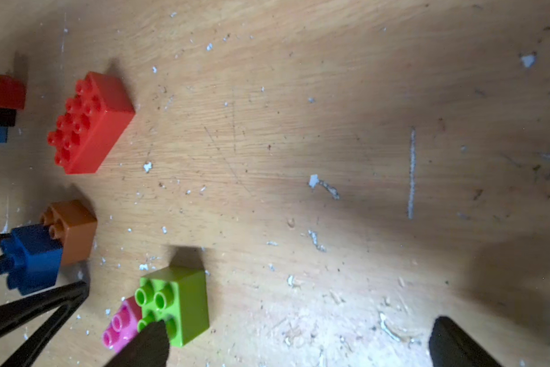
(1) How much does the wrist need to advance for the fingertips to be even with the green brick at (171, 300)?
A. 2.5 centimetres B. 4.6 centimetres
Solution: B
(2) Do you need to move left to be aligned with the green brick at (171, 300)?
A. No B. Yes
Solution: B
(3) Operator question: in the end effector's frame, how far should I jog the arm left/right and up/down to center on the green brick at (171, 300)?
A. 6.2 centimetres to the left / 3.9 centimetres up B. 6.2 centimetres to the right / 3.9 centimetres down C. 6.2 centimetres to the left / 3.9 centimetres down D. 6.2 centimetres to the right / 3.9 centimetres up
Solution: C
